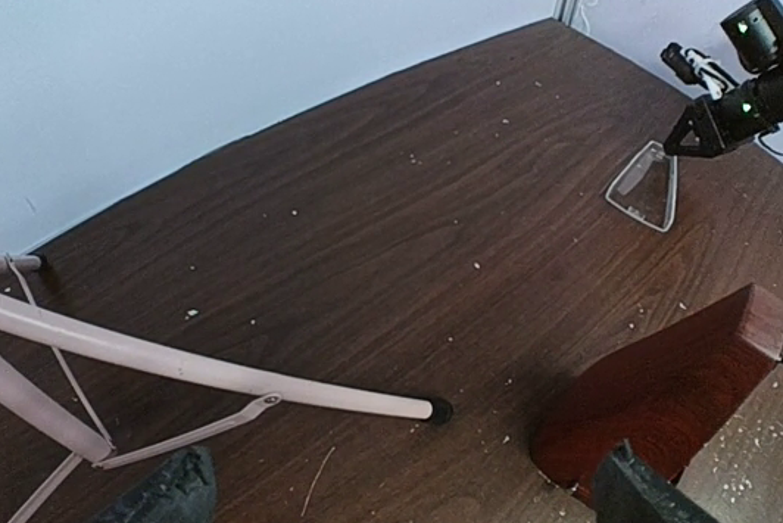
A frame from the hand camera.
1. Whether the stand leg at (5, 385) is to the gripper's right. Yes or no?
No
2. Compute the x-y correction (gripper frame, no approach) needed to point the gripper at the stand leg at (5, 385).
18.3 centimetres left, then 4.9 centimetres down
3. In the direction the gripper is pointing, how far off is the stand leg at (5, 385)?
5.9 centimetres
